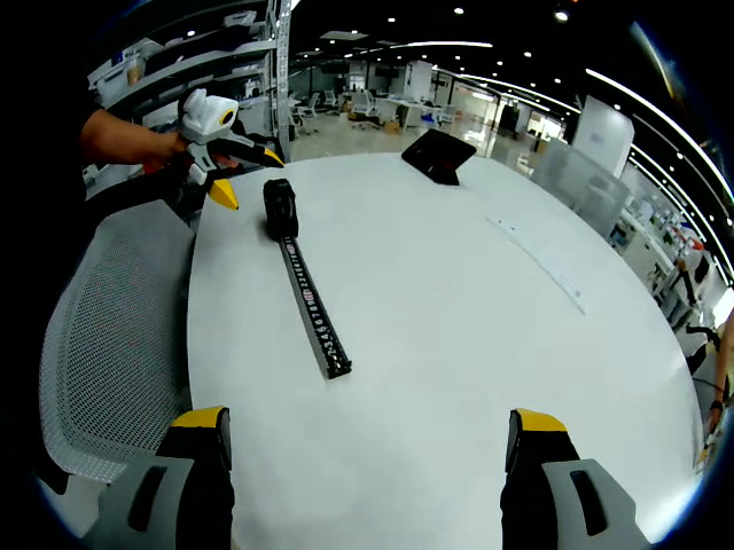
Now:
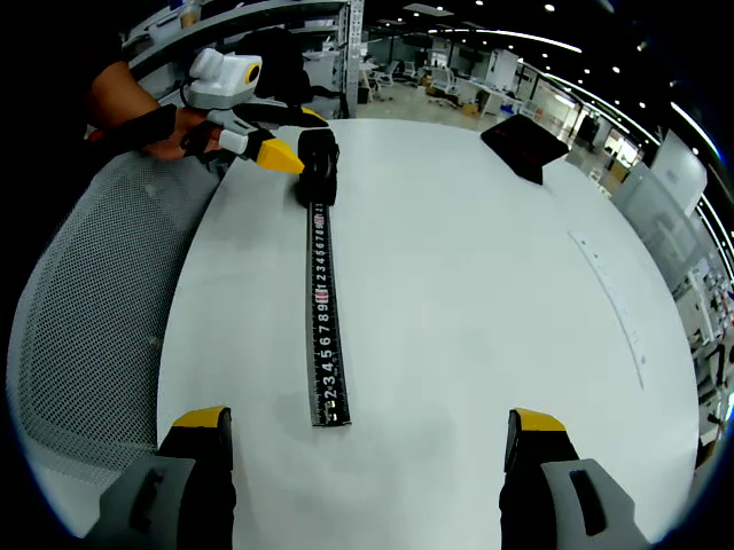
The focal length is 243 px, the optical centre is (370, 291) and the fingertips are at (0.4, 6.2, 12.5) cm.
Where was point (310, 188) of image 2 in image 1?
[277, 226]
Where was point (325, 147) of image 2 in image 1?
[284, 193]
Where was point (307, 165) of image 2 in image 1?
[274, 209]
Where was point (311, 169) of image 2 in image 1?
[279, 211]
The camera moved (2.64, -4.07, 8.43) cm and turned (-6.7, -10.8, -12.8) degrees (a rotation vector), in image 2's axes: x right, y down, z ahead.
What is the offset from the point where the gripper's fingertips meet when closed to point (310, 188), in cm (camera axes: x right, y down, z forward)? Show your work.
Match in image 1: (277, 226)
Lens distortion: small
Without the rotation = (277, 226) rotated by (6.7, 10.8, 12.8) degrees = (343, 184)
Disparity in x = 343 − 310 = 33 px
Pixels from centre = 343 − 370 = -27 px
Depth = (focal length × move right − pixels from centre × move ahead) ÷ disparity = (243 × 2.64 − (-27) × 8.43) ÷ 33 = (641.52 − (-227.61)) ÷ 33 = 869.13 ÷ 33 = 26.3 cm
Right of the camera ≈ -7.1 cm
Down from the camera ≈ -12.3 cm
From the fingertips = (right, down, depth) − fingertips = (-7.1, -12.3, 26.3) − (0.4, 6.2, 12.5) = (-7.5, -18.5, 13.8) cm
Between the fingers? no
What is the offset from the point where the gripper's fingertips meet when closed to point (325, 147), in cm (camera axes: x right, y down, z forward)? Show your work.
Match in image 1: (284, 193)
Lens distortion: large, but it has little effect on this depth
Without the rotation = (284, 193) rotated by (6.7, 10.8, 12.8) degrees = (356, 151)
Disparity in x = 356 − 325 = 31 px
Pixels from centre = 356 − 370 = -14 px
Depth = (focal length × move right − pixels from centre × move ahead) ÷ disparity = (243 × 2.64 − (-14) × 8.43) ÷ 31 = (641.52 − (-118.02)) ÷ 31 = 759.54 ÷ 31 = 24.5 cm
Right of the camera ≈ -5.3 cm
Down from the camera ≈ -16.9 cm
From the fingertips = (right, down, depth) − fingertips = (-5.3, -16.9, 24.5) − (0.4, 6.2, 12.5) = (-5.7, -23.1, 12.0) cm
Between the fingers? no
